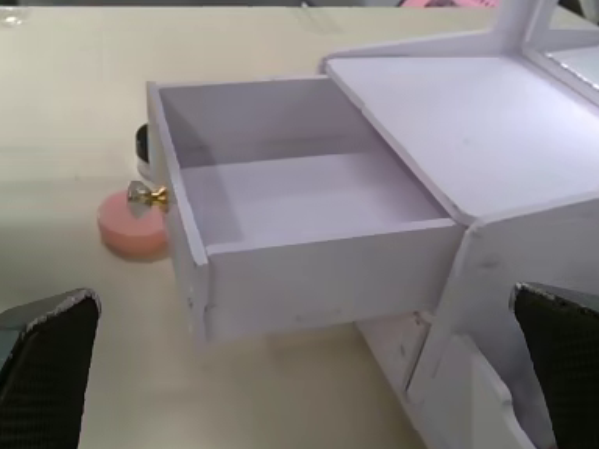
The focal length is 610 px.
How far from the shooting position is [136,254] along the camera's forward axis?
37.2 cm

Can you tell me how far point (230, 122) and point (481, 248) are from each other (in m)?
0.158

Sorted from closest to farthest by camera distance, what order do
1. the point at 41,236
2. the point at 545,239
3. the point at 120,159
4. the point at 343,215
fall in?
the point at 545,239
the point at 343,215
the point at 41,236
the point at 120,159

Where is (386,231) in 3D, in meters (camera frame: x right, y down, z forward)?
(0.033, 0.003, 0.238)

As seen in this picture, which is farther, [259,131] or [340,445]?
[259,131]

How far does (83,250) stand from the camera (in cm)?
37.0

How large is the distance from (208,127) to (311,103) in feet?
0.197

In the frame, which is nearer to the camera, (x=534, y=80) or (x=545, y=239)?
(x=545, y=239)

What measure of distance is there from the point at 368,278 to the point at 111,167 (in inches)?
10.55

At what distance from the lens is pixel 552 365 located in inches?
3.76

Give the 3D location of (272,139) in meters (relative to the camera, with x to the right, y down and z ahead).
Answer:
(-0.016, -0.048, 0.351)

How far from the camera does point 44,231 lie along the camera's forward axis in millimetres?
380

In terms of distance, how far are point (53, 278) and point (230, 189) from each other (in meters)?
0.124

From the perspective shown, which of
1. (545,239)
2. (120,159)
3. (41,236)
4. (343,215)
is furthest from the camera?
(120,159)

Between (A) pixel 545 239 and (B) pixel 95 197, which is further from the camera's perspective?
(B) pixel 95 197

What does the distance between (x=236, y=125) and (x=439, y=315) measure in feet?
0.501

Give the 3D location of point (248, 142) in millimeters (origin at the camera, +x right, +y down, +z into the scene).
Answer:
(-29, -46, 346)

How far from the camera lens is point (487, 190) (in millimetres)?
250

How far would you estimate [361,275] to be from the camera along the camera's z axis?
247 millimetres

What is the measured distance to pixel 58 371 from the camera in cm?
7.9

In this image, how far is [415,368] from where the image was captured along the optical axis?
11.42 inches

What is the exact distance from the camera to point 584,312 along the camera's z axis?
0.284 feet

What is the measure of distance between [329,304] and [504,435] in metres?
0.084
